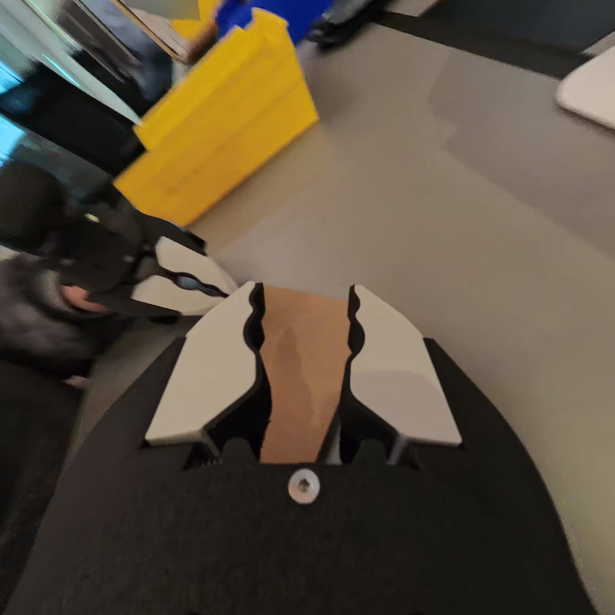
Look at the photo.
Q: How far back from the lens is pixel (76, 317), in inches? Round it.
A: 11
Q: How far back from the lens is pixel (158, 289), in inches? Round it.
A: 9
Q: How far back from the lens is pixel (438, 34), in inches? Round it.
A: 12
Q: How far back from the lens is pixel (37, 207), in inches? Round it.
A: 6
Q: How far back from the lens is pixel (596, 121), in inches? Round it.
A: 7
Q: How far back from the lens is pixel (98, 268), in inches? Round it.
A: 8
